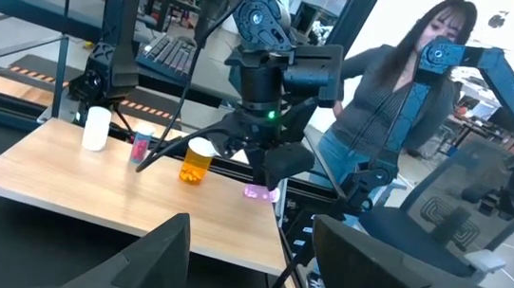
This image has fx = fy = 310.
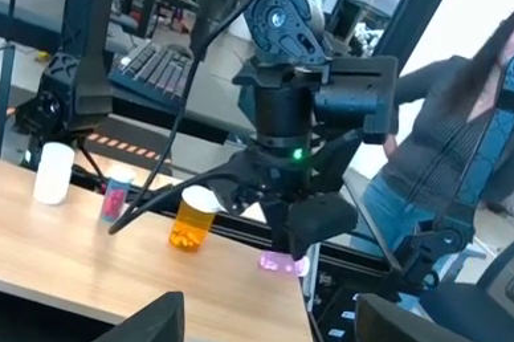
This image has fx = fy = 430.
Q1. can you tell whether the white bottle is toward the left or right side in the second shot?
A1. Left

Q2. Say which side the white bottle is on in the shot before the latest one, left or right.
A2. Left

